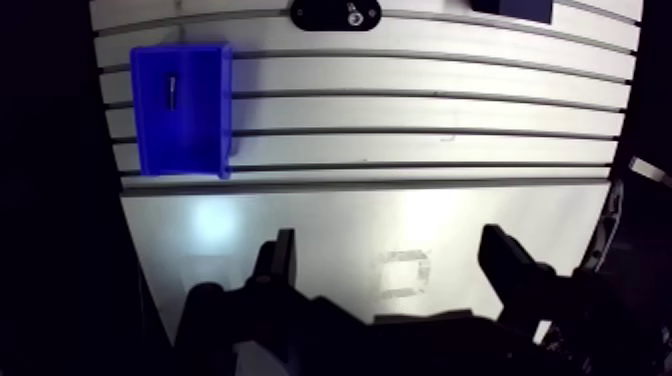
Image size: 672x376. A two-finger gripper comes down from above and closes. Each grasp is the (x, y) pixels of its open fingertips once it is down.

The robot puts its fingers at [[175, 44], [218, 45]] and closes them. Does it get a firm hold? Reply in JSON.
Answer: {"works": false, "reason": "too_narrow"}

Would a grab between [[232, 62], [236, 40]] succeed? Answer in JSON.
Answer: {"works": false, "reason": "finger_hits_object"}

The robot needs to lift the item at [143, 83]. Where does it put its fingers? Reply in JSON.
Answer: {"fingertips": [[215, 114], [237, 115]]}

